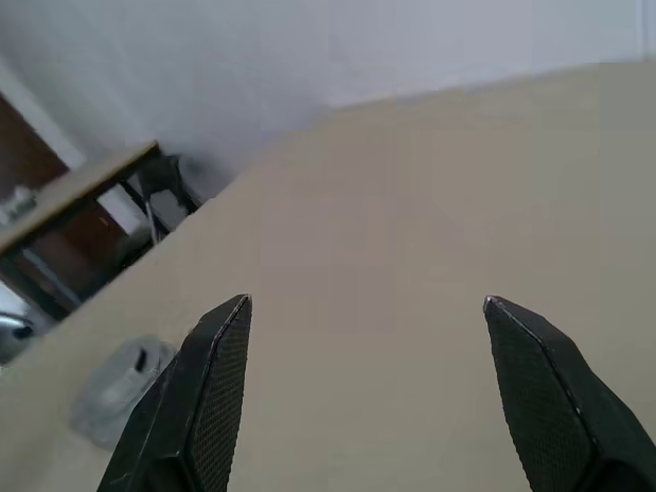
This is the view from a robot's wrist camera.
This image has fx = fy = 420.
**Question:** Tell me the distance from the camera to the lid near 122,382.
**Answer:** 14.2 inches

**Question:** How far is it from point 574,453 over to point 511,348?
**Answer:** 1.0 inches

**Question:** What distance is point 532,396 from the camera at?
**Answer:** 3.2 inches

